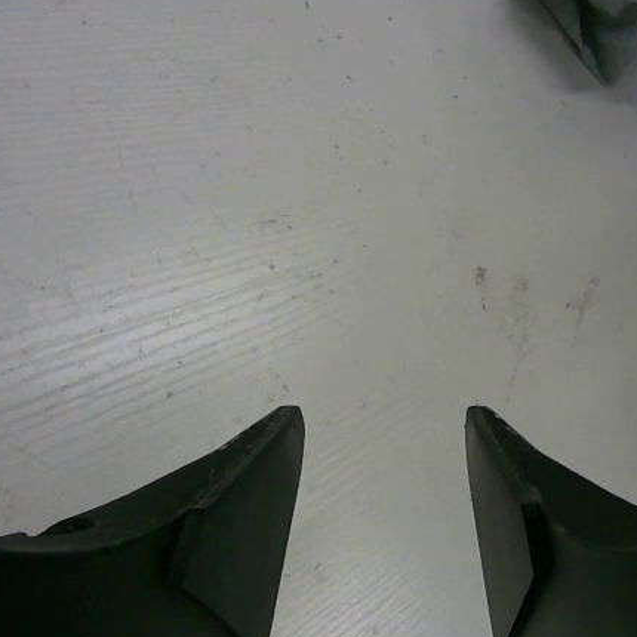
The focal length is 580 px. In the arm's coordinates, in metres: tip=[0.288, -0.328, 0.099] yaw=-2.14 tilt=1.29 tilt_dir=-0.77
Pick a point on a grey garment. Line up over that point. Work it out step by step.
Grey garment: pixel (612, 28)
Where the gripper would land: (258, 464)
Gap right in the picture ≈ 0.215 m
Gap up in the picture ≈ 0.316 m
Picture right, in the arm's axes = (cos(yaw), sin(yaw)) = (cos(-2.14), sin(-2.14)) = (-0.539, -0.842)
Picture up, in the arm's axes = (-sin(yaw), cos(yaw)) = (0.842, -0.539)
Move = gap right × picture right + gap up × picture up = 0.215 × (-0.539, -0.842) + 0.316 × (0.842, -0.539) = (0.150, -0.351) m
New position = tip + move = (0.288, -0.328) + (0.150, -0.351) = (0.438, -0.679) m
Distance to move = √(0.150² + (-0.351)²) = 0.382 m
Lined up before the move (within 0.02 m)? 0.382 ≥ 0.02, so no
